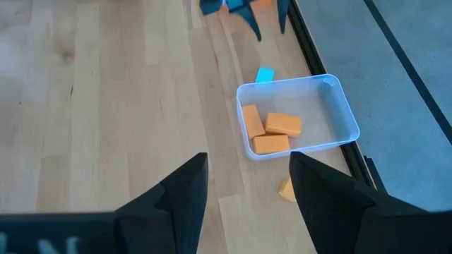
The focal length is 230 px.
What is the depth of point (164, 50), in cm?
48.8
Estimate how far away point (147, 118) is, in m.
0.43
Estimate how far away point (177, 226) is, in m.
0.07
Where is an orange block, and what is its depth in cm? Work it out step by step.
Pixel: (253, 123)
Edge pixels: (249, 105), (256, 135)
Apparent span = √((256 − 249)² + (135 − 105)²) = 31 px
Actual span ≈ 6.0 cm
Distance from the camera = focal length × actual span ÷ apparent span = 230 × 6.0 ÷ 31 = 44.5 cm
